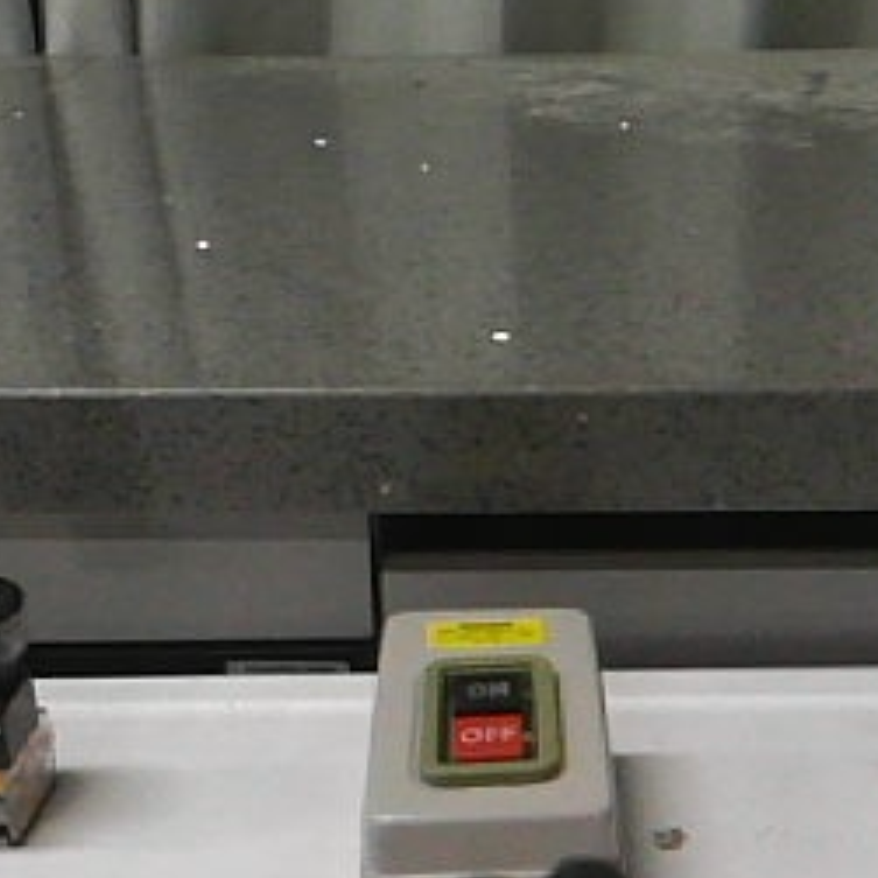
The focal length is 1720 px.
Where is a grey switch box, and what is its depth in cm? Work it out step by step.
Location: (487, 739)
Edge pixels: (366, 802), (614, 794)
Apparent size = √((614 − 366)² + (802 − 794)²) = 248 px
Actual size ≈ 5.7 cm
Distance = focal length × actual size / apparent size = 1720 × 5.7 / 248 = 39.5 cm
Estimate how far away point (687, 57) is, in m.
1.080
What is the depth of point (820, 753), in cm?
50.7
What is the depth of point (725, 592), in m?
0.553
